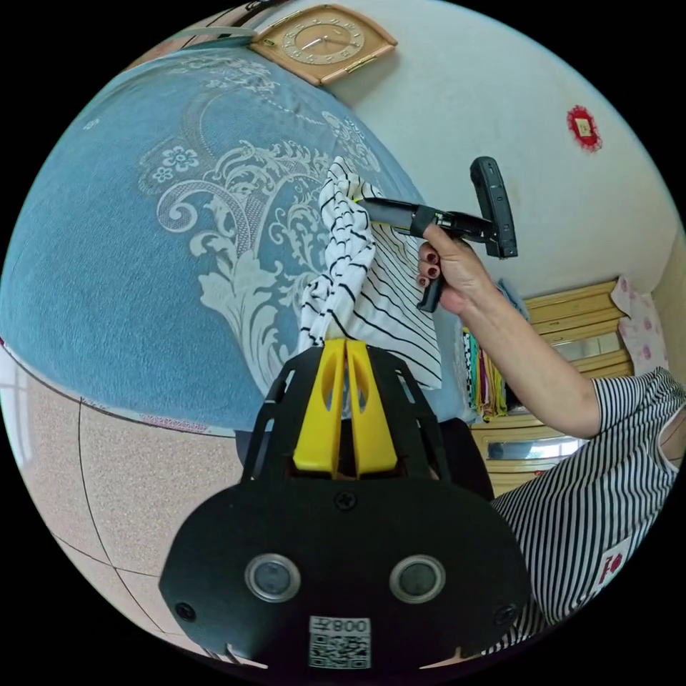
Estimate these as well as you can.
Question: Could you estimate how much farther the spot at pixel (329,276) is from the camera than the spot at pixel (183,246) in inches? Roughly is fine.
Answer: 5

Question: What is the distance between the camera and the spot at pixel (226,403) in inches? Roughly is fine.
Answer: 6

Question: What's the camera's distance to the spot at pixel (199,273) in inches? Roughly is fine.
Answer: 6

Question: What depth would a depth sensor at the camera report for the spot at pixel (384,344) in inches? Roughly is fine.
Answer: 12

Question: Would you say the spot at pixel (431,329) sits under 10 inches away from the camera?
Answer: No.

Question: Depth to the spot at pixel (277,268), please. I need it in inches. Roughly is fine.
Answer: 9

